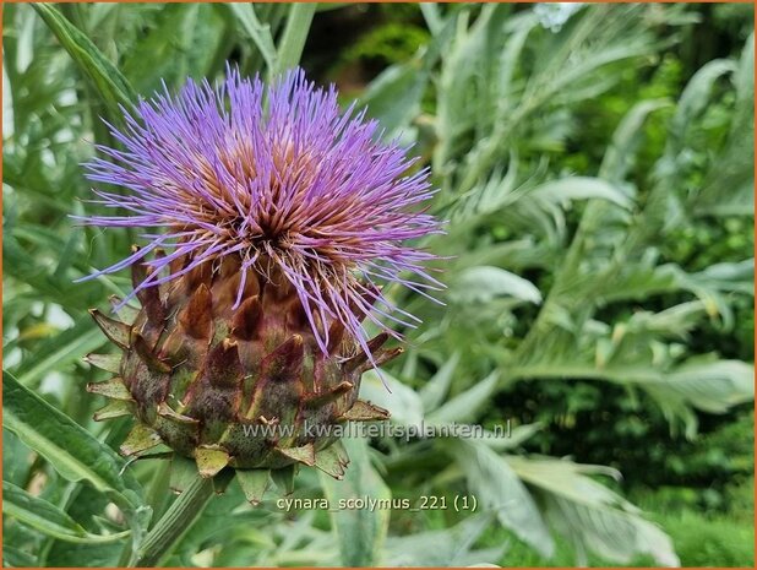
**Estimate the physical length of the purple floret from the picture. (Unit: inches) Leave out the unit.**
4.8

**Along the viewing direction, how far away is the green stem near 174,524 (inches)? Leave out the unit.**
18.1

